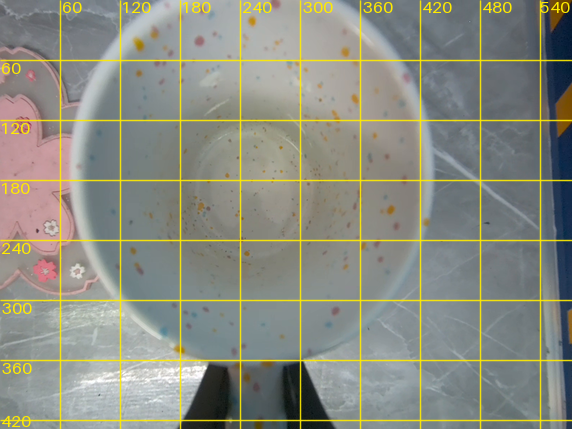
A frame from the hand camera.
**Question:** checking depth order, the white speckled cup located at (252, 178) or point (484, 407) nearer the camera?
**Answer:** the white speckled cup located at (252, 178)

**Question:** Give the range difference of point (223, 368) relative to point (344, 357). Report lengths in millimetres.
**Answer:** -105 millimeters

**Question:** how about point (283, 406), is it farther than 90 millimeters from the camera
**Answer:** no

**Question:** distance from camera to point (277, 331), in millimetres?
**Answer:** 71 millimeters

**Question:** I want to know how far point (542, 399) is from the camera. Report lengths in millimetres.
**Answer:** 189 millimeters

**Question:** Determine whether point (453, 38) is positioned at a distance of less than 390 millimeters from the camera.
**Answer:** yes

